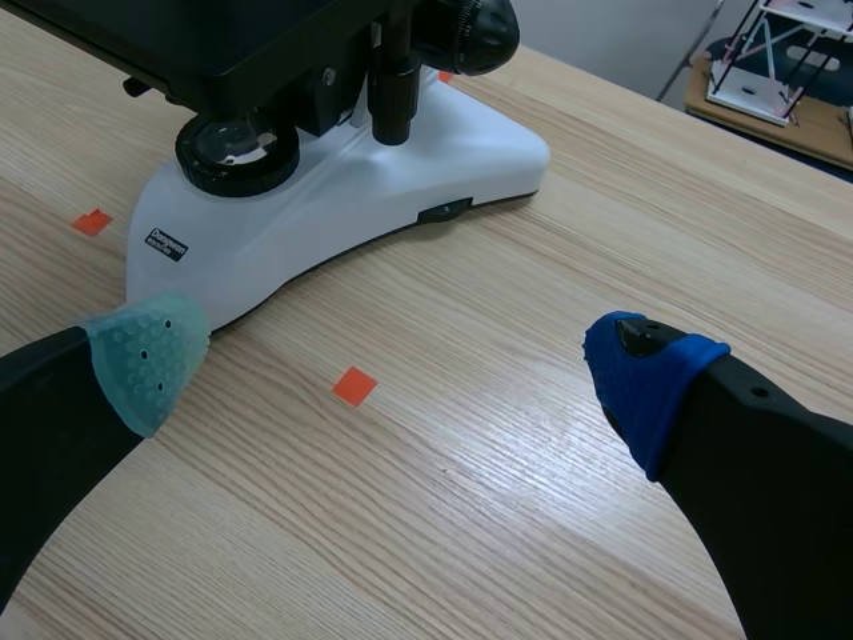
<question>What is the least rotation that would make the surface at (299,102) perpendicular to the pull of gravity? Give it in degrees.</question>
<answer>83</answer>
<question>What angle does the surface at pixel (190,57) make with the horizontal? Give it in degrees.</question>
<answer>6</answer>
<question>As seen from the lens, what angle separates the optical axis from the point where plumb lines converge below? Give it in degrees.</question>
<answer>32</answer>
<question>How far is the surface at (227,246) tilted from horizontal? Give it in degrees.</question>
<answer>29</answer>
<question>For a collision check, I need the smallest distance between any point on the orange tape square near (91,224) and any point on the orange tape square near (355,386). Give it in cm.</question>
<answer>19.5</answer>
